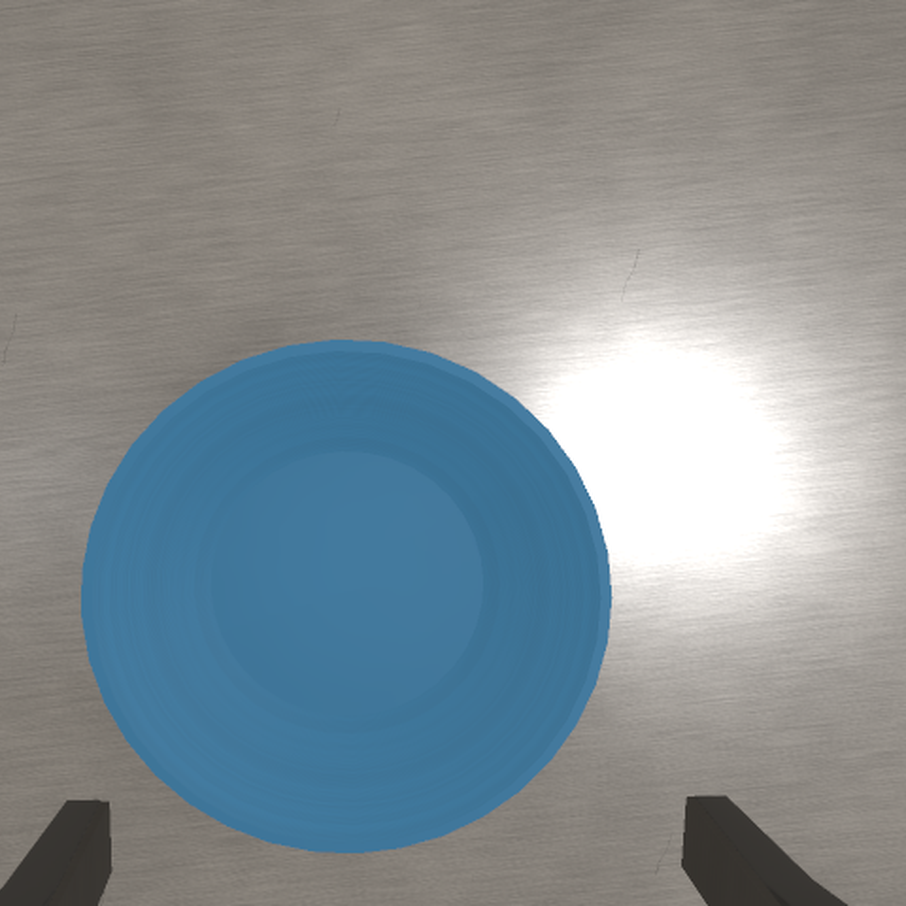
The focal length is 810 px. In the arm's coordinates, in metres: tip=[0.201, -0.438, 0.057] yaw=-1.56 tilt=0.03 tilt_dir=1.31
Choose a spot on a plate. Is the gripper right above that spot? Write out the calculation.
Plate: at (346, 597)
Where the gripper would land: (379, 620)
Offset right in the picture ≈ -0.010 m
Offset up in the picture ≈ 0.007 m
Picture right, in the arm's axes = (cos(yaw), sin(yaw)) = (cos(-1.56), sin(-1.56)) = (0.011, -1.000)
Picture up, in the arm's axes = (-sin(yaw), cos(yaw)) = (1.000, 0.011)
Move = offset right * picture right + offset up * picture up = -0.010 * (0.011, -1.000) + 0.007 * (1.000, 0.011) = (0.007, 0.010) m
New position = tip + move = (0.201, -0.438) + (0.007, 0.010) = (0.208, -0.428) m
Distance to move = sqrt(0.007^2 + 0.010^2) = 0.012 m
Lined up (within 0.02 m)? 0.012 < 0.02, so yes
